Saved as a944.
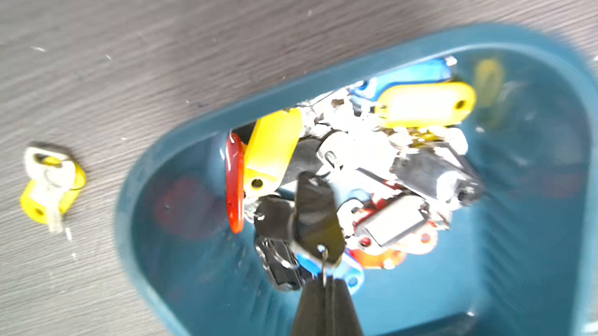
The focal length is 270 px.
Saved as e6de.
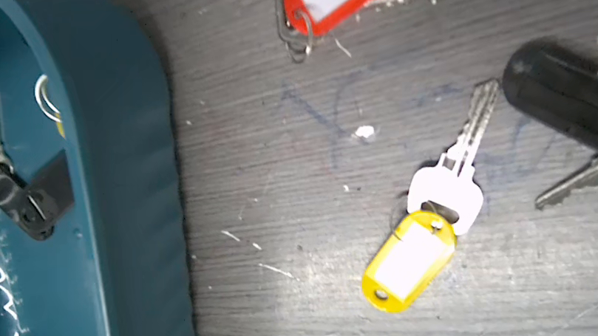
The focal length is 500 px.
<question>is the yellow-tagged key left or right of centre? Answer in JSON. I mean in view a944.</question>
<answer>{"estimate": "right"}</answer>
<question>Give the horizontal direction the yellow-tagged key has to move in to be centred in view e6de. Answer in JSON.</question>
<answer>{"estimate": "left"}</answer>
